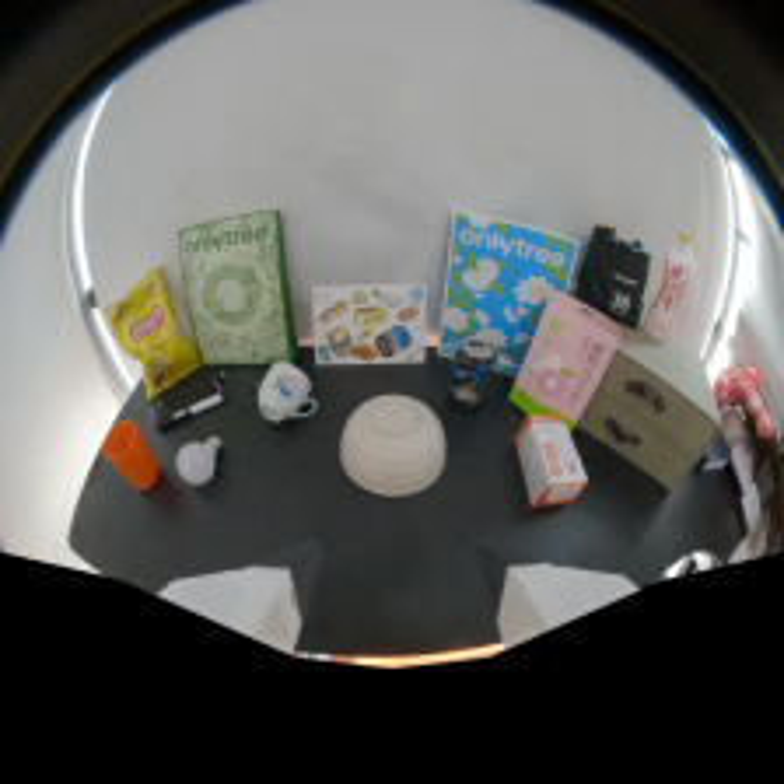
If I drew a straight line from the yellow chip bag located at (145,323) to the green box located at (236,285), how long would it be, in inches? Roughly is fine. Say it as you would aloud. Eight inches
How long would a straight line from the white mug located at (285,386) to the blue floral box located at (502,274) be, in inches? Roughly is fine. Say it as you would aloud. Fifteen inches
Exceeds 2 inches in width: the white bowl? Yes
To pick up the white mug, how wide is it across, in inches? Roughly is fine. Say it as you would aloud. Three inches
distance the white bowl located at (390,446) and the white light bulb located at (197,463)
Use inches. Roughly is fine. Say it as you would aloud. Ten inches
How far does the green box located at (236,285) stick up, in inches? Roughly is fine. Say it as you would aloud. Eleven inches
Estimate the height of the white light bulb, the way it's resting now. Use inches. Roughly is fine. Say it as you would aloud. Two inches
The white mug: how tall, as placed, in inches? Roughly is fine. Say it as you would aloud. Three inches
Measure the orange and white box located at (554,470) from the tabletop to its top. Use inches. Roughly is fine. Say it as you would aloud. Two inches
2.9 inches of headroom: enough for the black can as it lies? No
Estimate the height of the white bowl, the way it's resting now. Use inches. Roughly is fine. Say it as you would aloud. Three inches
